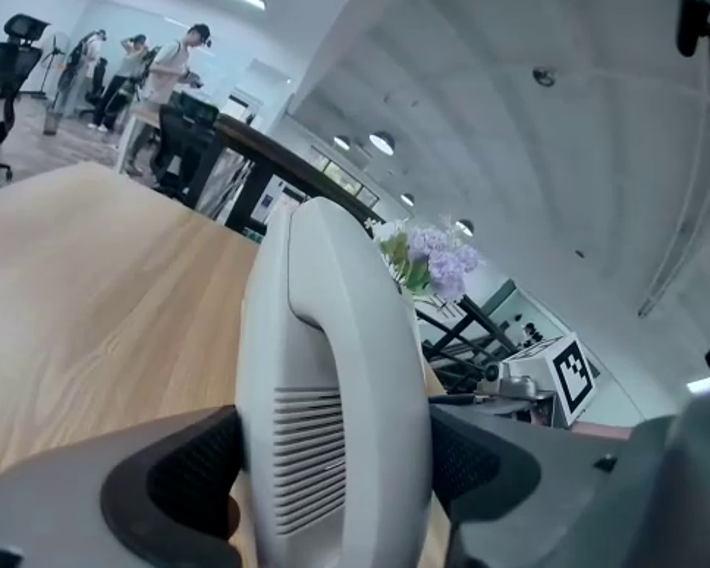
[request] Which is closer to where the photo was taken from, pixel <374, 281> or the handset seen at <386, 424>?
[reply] handset seen at <386, 424>
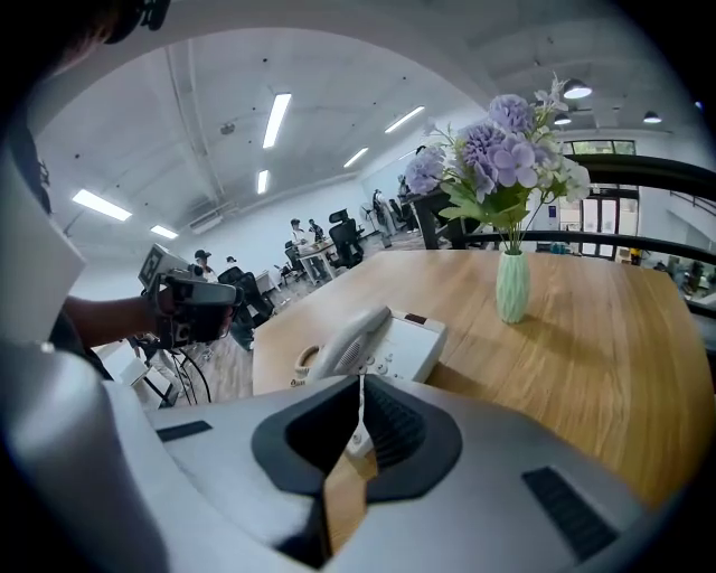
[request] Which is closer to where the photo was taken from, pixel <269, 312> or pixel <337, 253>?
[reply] pixel <269, 312>
